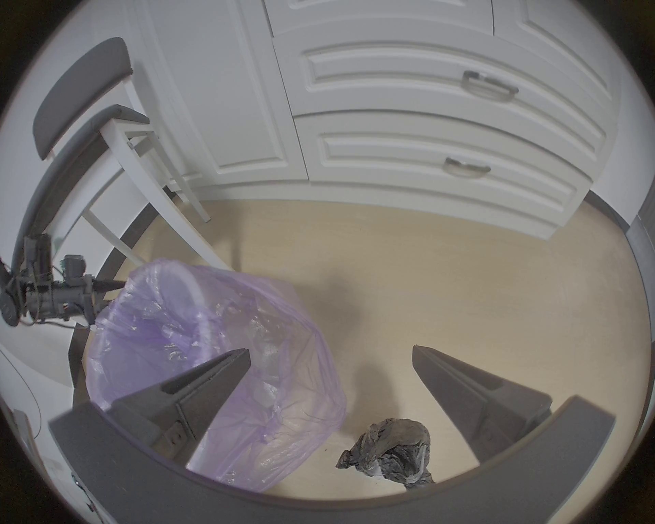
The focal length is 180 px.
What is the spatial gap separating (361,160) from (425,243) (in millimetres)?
255

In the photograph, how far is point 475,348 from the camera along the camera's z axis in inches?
10.07

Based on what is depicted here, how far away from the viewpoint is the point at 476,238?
38.2cm

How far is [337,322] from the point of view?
1.103 feet

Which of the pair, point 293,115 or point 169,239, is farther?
point 169,239

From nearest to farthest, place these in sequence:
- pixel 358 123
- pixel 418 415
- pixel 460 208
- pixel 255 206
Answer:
pixel 418 415 < pixel 358 123 < pixel 460 208 < pixel 255 206

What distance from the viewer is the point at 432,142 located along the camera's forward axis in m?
0.289

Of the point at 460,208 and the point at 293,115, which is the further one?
the point at 460,208

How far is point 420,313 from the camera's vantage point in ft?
1.038

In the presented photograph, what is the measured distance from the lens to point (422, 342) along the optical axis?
0.286 m

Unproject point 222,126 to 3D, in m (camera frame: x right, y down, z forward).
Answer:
(-0.296, -0.383, 0.371)

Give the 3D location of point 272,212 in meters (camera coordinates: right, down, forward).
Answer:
(-0.180, -0.165, 0.555)

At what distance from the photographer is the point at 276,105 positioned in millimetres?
308

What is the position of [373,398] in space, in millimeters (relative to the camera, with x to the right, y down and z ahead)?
(78, 231, 250)

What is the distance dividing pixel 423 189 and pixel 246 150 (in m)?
0.499

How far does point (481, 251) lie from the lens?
36.1cm

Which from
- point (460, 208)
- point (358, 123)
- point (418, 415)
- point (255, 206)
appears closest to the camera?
point (418, 415)

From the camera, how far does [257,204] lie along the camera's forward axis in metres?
0.599

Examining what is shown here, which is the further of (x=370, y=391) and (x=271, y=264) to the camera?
(x=271, y=264)

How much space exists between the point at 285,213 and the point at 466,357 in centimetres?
59.3

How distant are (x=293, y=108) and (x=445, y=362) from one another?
47.1 centimetres

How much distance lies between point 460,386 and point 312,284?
352mm

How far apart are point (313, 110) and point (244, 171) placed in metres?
0.307
